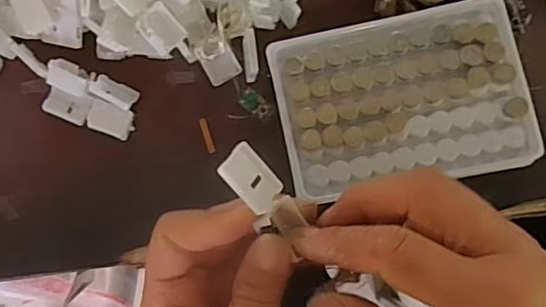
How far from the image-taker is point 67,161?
0.339 meters

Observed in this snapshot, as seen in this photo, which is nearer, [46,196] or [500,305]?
[500,305]

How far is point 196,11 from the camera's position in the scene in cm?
34.8

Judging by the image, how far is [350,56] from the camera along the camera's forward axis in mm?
333

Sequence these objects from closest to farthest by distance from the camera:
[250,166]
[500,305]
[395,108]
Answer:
1. [500,305]
2. [250,166]
3. [395,108]

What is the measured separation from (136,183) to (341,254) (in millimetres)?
156

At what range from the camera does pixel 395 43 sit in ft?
1.096

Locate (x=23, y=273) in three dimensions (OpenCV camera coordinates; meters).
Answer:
(-0.151, 0.072, 0.325)

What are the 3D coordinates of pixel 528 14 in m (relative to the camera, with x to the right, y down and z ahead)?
(0.141, -0.077, 0.353)

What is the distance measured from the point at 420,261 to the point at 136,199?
0.181 m

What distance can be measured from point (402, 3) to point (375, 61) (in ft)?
0.148

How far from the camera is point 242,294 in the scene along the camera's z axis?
23.9 centimetres

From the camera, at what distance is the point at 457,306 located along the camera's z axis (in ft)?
0.689

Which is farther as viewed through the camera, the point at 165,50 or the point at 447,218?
the point at 165,50

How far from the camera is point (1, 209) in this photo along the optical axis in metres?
0.333

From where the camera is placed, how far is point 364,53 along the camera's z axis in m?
0.333

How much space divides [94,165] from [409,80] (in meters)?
0.189

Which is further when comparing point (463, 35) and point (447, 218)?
point (463, 35)

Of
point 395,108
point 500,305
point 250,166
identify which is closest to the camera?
point 500,305

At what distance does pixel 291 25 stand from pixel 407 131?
0.095 meters

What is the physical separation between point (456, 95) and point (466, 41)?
3.0 centimetres

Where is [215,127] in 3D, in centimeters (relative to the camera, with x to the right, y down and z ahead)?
(-3.6, -1.6, 34.6)

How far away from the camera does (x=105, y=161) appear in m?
0.341
